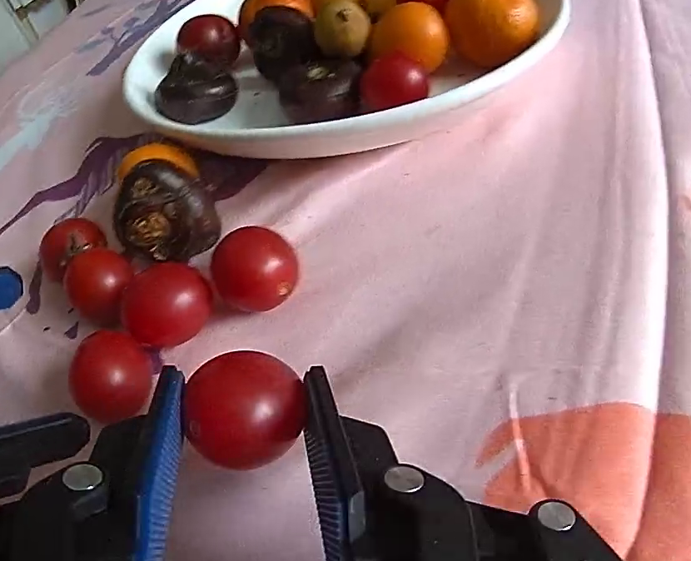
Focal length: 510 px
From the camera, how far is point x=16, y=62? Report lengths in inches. ~18.3 inches
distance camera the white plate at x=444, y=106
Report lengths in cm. ~17.7 centimeters
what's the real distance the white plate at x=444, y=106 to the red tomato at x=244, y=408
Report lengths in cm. ~12.7 centimeters
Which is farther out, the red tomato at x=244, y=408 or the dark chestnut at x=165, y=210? The dark chestnut
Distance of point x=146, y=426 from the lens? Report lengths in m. ~0.094 meters
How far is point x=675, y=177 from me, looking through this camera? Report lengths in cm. ~17.0 centimeters
